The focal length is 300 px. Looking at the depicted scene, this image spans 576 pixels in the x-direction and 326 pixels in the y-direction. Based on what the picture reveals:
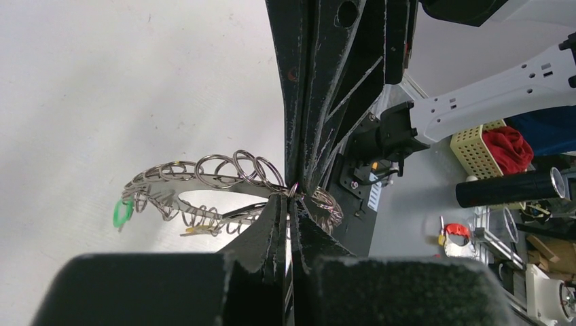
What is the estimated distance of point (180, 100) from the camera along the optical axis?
405 mm

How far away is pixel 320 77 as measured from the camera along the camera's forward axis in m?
0.124

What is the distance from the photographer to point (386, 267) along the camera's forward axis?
0.108 ft

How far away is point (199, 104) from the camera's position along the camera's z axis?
42.0cm

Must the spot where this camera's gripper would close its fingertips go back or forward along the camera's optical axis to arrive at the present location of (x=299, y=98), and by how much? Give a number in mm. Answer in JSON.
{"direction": "back", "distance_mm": 19}

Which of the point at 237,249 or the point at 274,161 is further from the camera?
the point at 274,161

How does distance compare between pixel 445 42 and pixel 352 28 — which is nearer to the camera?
pixel 352 28

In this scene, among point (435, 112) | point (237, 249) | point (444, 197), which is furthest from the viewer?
point (444, 197)

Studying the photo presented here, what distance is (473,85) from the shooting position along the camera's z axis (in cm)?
40.8

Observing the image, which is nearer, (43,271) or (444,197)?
(43,271)

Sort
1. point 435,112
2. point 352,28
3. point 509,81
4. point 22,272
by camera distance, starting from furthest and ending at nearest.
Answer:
1. point 435,112
2. point 509,81
3. point 22,272
4. point 352,28

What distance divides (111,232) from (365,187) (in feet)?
1.399

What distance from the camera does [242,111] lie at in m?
0.457

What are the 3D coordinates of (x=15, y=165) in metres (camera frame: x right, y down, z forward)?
(-0.278, 0.000, 0.294)

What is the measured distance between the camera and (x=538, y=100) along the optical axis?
354 mm

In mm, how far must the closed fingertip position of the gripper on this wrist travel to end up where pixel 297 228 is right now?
52

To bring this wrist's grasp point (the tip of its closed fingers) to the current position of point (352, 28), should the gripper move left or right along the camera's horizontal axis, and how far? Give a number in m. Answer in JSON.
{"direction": "right", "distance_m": 0.025}

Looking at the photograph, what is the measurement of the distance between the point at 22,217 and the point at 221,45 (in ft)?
1.097

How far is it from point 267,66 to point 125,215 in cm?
32.0

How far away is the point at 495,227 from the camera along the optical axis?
2.754ft

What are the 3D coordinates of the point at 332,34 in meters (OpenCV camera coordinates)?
(0.016, -0.052, 0.117)

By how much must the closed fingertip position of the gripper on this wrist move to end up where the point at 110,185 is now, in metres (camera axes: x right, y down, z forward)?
(-0.207, 0.004, 0.186)

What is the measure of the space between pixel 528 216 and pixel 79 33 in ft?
13.701

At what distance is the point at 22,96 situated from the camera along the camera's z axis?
1.016 feet

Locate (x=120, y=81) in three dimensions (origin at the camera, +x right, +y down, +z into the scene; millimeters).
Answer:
(-215, -105, 367)

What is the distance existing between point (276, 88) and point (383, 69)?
14.43 inches

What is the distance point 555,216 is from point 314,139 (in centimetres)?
405.4
